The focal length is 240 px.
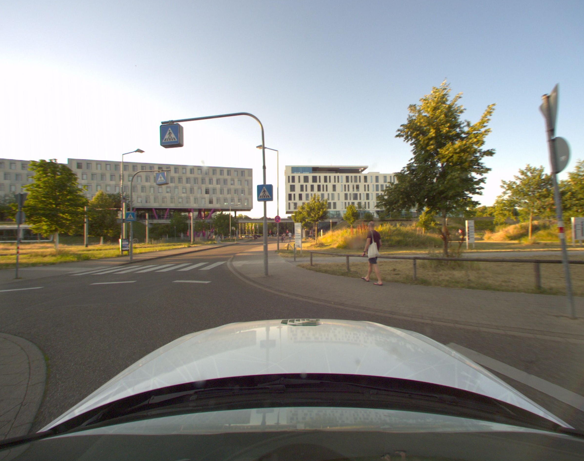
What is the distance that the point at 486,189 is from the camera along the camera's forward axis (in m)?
7.55

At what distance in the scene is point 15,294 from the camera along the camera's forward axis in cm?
752

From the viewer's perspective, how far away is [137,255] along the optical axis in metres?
21.4

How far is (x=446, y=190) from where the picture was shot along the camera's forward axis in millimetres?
7947

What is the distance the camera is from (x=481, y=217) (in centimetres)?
7439

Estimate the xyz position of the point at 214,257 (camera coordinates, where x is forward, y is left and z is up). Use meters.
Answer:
(17.65, 5.68, -2.00)

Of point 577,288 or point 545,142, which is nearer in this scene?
point 545,142

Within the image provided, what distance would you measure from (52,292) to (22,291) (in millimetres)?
1706

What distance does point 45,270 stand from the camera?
516 inches

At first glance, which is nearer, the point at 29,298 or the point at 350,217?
the point at 29,298

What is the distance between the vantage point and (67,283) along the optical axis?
9.52 meters

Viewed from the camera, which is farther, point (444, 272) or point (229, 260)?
point (229, 260)

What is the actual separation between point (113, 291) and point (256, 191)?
17.8 ft

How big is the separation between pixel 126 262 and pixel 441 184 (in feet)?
59.9

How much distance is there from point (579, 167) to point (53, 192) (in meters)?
48.9

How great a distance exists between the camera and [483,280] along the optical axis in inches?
260

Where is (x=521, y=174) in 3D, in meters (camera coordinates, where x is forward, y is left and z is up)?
(19.53, -19.34, 4.66)

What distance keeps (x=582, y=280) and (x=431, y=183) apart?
4923mm

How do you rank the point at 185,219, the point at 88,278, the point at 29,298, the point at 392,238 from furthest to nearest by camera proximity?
1. the point at 185,219
2. the point at 392,238
3. the point at 88,278
4. the point at 29,298

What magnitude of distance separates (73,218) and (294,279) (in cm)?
2370

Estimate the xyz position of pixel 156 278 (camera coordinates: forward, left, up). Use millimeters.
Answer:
(9570, 5374, -1858)

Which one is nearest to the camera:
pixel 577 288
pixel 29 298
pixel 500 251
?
pixel 577 288

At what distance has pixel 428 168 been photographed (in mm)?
8613
